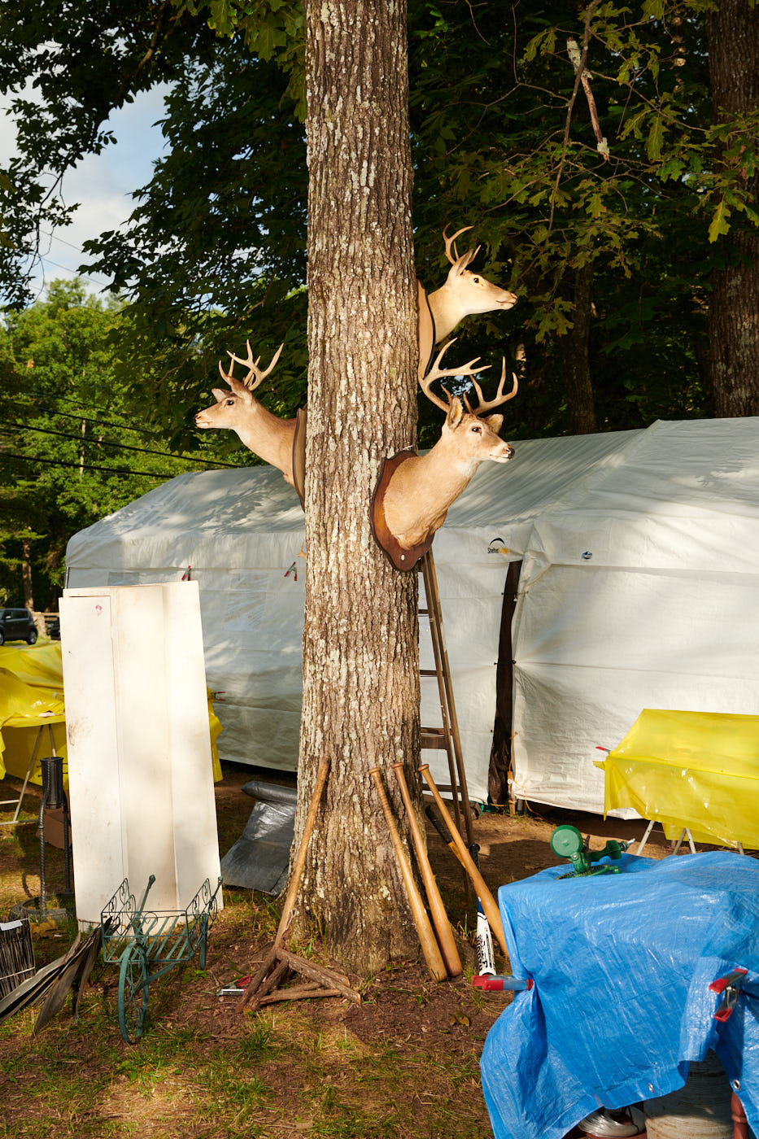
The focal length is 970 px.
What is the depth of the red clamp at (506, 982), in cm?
269.1
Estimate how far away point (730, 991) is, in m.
2.267
